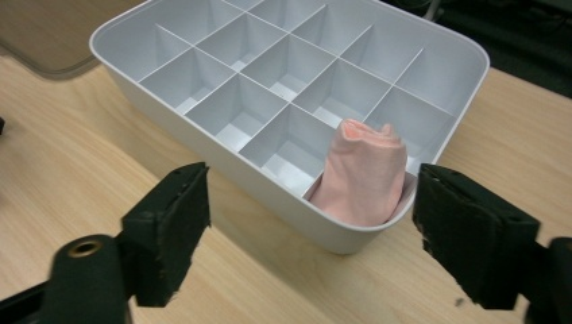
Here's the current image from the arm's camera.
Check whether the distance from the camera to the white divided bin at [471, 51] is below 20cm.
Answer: No.
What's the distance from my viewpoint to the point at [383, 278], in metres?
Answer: 0.236
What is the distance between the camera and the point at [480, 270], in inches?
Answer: 2.6
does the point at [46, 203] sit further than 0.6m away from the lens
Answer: No.
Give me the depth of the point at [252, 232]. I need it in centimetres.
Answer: 25.2
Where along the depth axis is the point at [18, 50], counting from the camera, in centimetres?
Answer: 36.2
